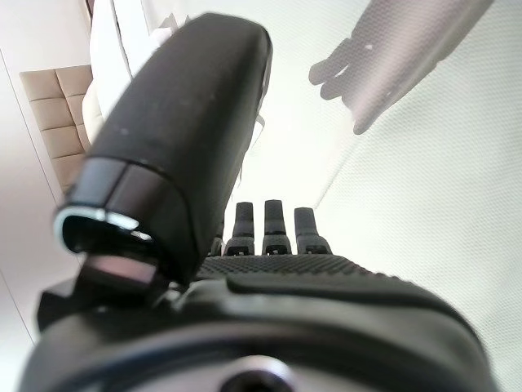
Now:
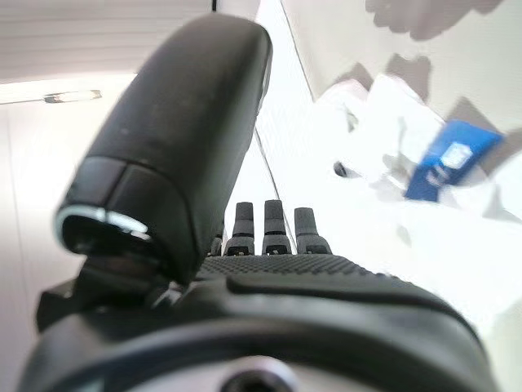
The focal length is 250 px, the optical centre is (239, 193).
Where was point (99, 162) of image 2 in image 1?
on the gripper
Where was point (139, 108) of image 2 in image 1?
on the gripper
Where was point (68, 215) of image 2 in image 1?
on the gripper
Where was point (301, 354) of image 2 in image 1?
on the gripper
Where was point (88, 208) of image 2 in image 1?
on the gripper
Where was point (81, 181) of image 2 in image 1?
on the gripper
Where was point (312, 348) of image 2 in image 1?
on the gripper
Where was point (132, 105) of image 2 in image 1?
on the gripper
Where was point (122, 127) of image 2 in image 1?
on the gripper
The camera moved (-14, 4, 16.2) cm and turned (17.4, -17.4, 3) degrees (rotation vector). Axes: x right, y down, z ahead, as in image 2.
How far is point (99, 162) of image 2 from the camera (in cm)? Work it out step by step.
Same point in image 1: it moves with the camera, so can't triangulate
Depth: about 5.4 cm
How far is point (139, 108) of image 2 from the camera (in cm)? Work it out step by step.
Same point in image 1: it moves with the camera, so can't triangulate
Depth: about 5.9 cm
